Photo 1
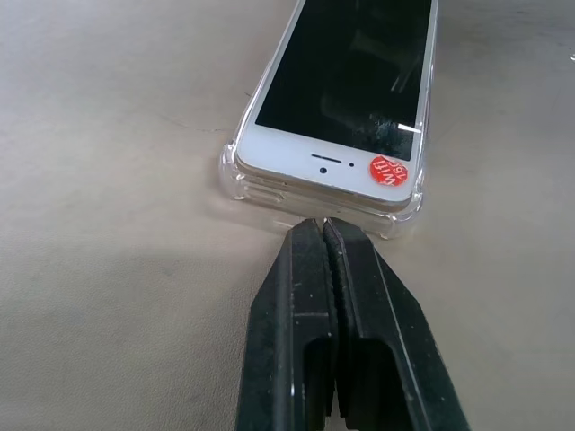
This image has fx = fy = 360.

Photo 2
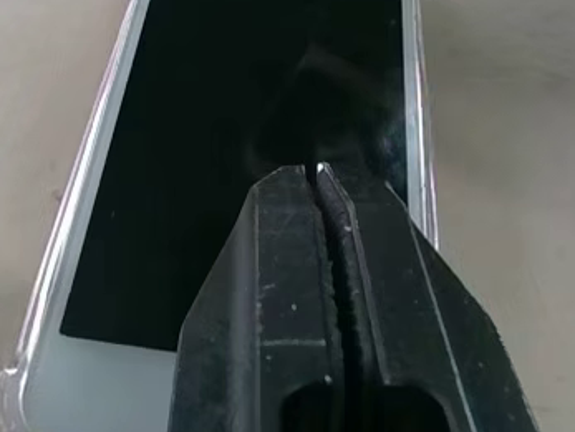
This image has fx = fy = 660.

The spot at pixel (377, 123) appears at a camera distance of 12 centimetres.
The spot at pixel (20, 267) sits 9 centimetres from the camera.
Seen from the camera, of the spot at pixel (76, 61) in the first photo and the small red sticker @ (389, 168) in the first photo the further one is the spot at pixel (76, 61) in the first photo.
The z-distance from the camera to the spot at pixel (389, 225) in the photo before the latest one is 11 centimetres.
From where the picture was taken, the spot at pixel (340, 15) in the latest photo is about 13 centimetres away.
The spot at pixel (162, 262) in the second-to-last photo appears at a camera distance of 10 centimetres.
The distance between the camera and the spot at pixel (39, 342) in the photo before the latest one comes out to 9 centimetres.
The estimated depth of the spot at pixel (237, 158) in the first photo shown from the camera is 10 centimetres.
